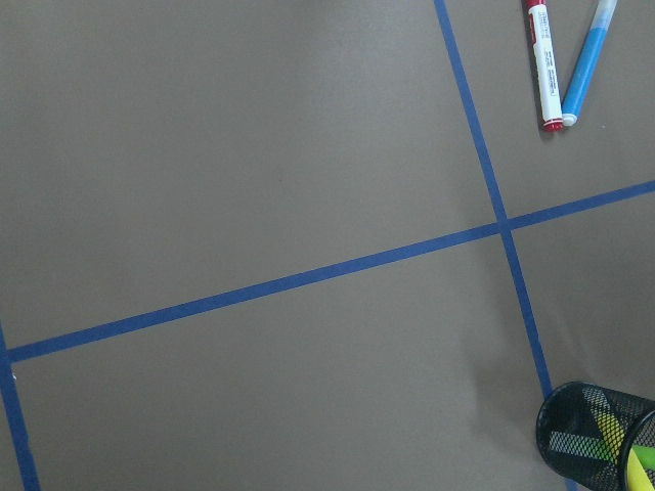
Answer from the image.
camera-to-point at (426, 454) distance: 38.4 centimetres.
the point at (390, 25)-the point at (178, 472) closer to camera: The point at (178, 472).
the point at (93, 435) distance from lens: 34.0 centimetres.
distance from camera to the point at (533, 430): 40.3 centimetres.
estimated depth of the point at (281, 38): 38.7 centimetres.
range to the point at (593, 279): 42.5 centimetres.
